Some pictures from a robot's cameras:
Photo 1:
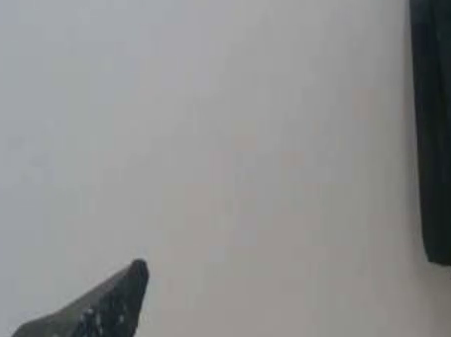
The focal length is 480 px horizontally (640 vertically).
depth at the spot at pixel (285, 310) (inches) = 19.8
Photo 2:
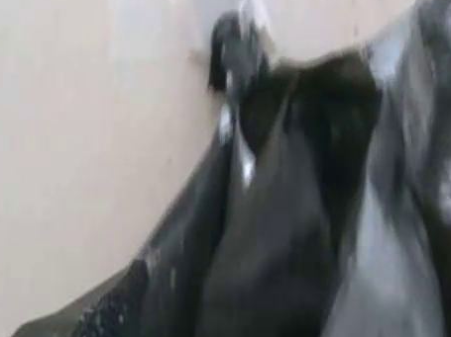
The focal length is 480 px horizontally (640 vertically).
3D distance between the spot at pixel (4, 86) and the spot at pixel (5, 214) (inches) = 2.1
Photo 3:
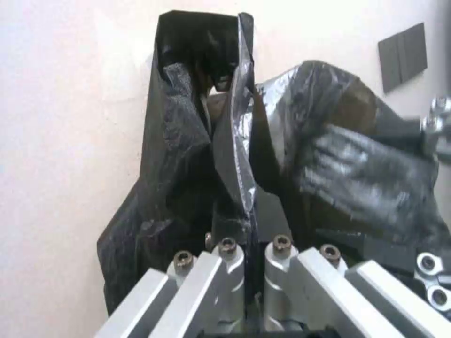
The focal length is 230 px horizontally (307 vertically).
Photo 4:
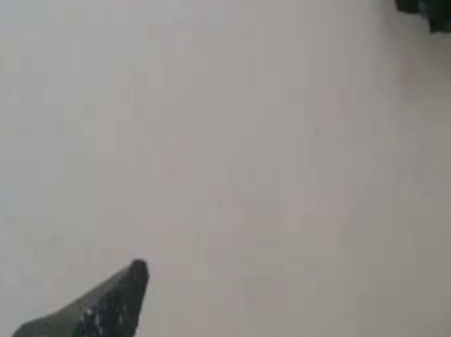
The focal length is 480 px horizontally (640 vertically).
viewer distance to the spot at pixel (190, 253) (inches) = 23.5
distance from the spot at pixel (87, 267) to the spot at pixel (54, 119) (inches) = 5.6
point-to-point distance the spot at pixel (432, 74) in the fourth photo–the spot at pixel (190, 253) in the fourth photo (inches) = 12.6
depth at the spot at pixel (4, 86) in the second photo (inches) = 11.2
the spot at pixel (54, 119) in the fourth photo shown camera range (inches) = 22.2
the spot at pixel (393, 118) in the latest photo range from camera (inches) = 20.4
